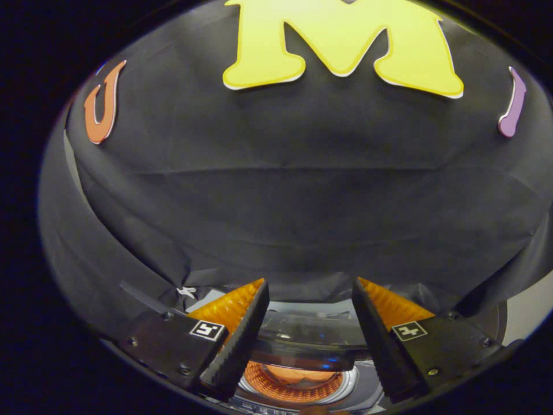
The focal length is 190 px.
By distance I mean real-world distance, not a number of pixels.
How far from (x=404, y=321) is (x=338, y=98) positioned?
303mm

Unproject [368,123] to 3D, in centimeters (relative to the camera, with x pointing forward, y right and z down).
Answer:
(23.6, 13.6, -15.4)

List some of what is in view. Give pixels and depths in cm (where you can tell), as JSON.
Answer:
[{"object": "pale panel", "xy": [533, 309]}, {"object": "washing machine", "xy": [309, 313]}, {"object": "black cloth wall", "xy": [309, 191], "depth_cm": 35.5}]

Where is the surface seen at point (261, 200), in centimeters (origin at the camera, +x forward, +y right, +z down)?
(39.9, -3.3, -1.6)

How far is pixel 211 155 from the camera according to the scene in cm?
34.2

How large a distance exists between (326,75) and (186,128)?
0.27 m

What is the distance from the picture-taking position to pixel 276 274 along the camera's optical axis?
0.58m

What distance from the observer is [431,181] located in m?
0.28

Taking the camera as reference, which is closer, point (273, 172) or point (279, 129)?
point (279, 129)

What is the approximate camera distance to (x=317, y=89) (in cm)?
21.3

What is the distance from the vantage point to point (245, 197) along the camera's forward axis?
0.40 meters

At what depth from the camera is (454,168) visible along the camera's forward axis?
9.30 inches

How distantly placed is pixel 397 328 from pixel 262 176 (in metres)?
0.34

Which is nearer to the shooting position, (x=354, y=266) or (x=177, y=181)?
(x=177, y=181)

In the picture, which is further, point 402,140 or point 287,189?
point 287,189

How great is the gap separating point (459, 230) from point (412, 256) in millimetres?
178

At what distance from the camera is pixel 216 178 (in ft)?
1.25

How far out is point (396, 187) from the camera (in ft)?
0.99
